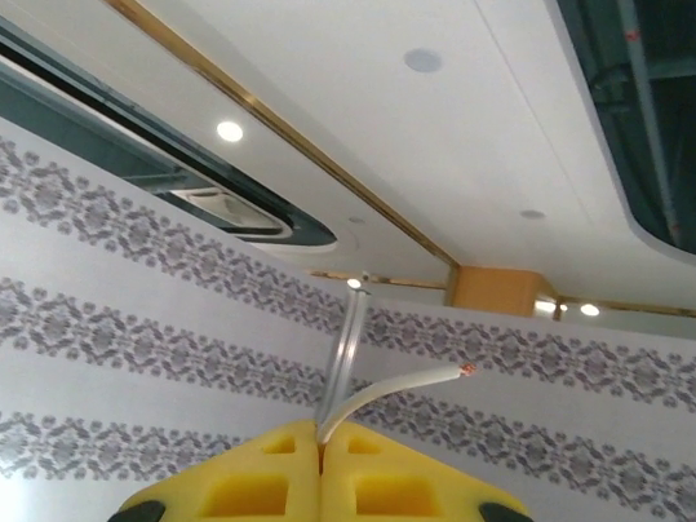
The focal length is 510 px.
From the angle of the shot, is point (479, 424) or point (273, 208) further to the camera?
point (273, 208)

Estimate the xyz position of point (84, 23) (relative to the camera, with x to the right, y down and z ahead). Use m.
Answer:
(-1.220, -1.099, 2.266)

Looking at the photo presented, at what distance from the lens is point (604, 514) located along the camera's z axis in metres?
0.667

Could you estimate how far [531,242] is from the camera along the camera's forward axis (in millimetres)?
3489

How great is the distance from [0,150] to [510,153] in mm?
2300

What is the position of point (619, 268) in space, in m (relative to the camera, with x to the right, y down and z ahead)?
(1.830, 0.049, 3.531)

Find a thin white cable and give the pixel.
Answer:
(397, 388)

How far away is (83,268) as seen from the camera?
571 millimetres

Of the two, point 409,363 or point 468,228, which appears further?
point 468,228

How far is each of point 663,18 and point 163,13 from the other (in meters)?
1.916

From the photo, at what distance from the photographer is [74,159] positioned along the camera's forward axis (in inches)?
21.80

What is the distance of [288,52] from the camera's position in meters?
2.116

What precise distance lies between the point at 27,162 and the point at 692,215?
345.5 cm

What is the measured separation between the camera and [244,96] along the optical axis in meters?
2.539

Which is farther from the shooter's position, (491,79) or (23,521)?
(491,79)

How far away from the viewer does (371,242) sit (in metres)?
4.308

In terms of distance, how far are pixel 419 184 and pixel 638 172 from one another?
114.3cm

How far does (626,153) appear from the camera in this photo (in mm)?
2596
